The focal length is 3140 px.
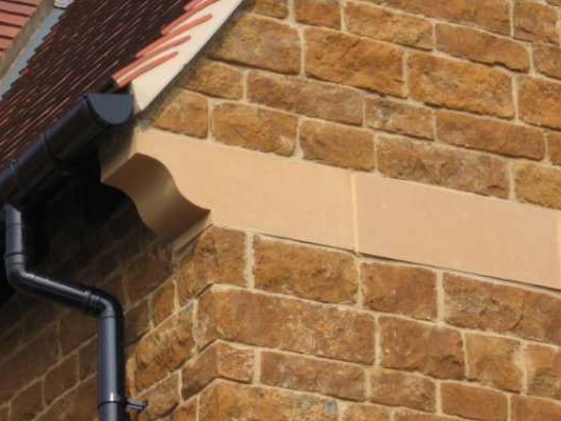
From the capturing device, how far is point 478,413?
1168 centimetres

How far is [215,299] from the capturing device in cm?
1124

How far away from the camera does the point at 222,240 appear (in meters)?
11.4

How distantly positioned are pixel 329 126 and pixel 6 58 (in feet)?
17.8

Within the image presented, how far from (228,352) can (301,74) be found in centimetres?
148

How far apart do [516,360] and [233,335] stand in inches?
52.0

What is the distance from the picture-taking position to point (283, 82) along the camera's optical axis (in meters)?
12.1

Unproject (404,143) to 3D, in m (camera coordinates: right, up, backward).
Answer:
(0.48, 0.26, -12.25)

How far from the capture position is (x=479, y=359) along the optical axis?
11.8 metres

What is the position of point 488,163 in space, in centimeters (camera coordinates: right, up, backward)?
(83, 19, -1245)

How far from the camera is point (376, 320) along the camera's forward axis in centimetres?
1163

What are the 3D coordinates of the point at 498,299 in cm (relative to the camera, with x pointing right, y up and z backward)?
(84, -34, -1206)

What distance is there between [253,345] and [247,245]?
0.44 meters

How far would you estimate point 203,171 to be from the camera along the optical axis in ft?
37.9

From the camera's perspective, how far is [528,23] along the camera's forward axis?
1308 cm

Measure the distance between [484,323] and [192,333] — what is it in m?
1.26

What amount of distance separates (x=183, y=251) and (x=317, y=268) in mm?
500

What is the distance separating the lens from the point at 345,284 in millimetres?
11638
